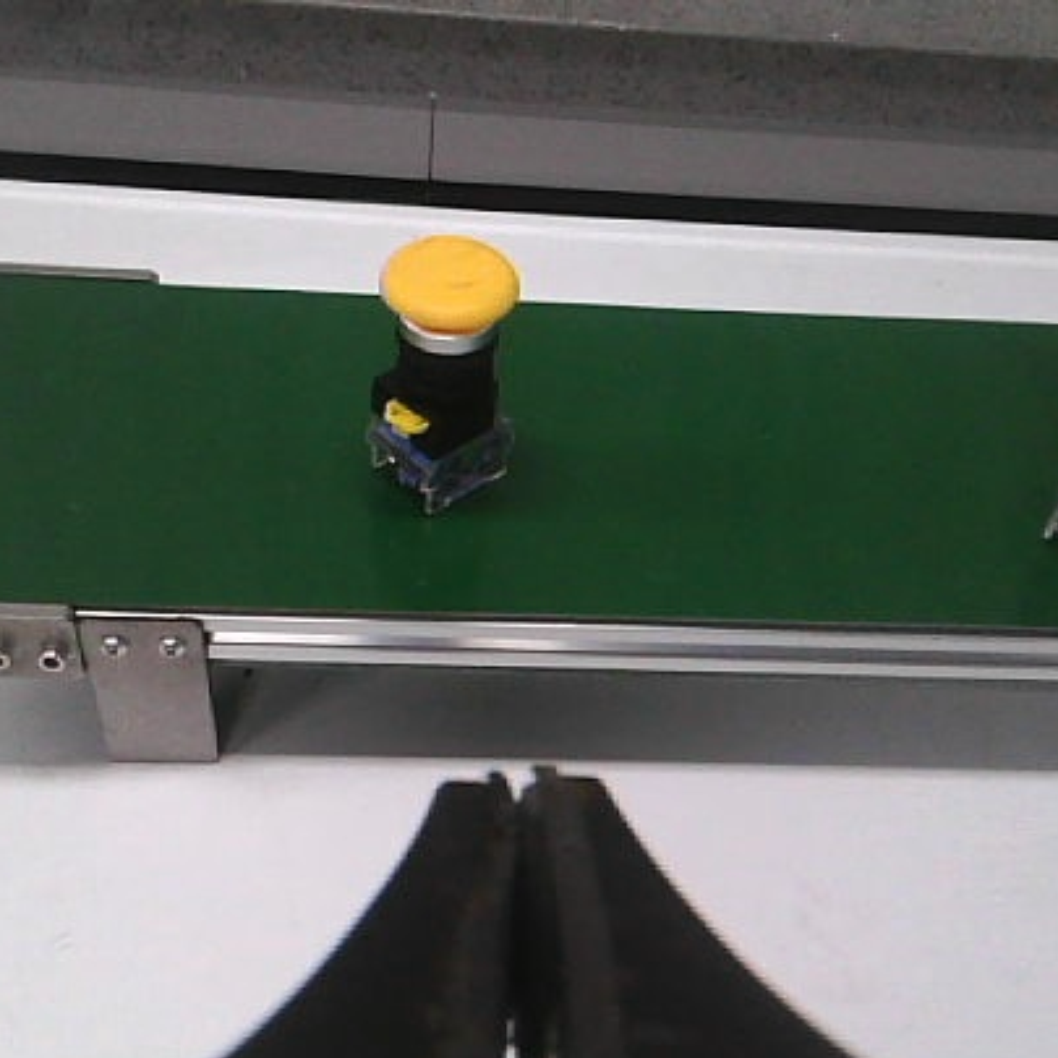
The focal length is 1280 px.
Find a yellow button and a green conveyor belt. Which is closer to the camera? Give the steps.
Yellow button: at (448, 286), depth ≈ 34.3 cm
Green conveyor belt: at (92, 445), depth ≈ 39.4 cm
Compare the depths: 34.3 < 39.4
Closer to the camera: yellow button
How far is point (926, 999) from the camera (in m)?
0.373
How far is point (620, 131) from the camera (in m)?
0.600
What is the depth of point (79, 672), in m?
0.361
